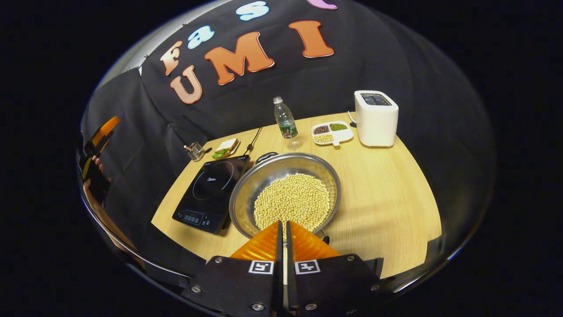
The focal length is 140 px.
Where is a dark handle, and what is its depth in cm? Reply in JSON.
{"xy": [270, 154], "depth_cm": 43.4}
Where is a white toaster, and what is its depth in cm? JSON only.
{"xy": [376, 106], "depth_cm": 30.8}
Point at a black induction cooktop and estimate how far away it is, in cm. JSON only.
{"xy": [202, 210], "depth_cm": 34.8}
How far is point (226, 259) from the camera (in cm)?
6.1
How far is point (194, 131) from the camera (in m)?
1.001
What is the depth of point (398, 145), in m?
0.369
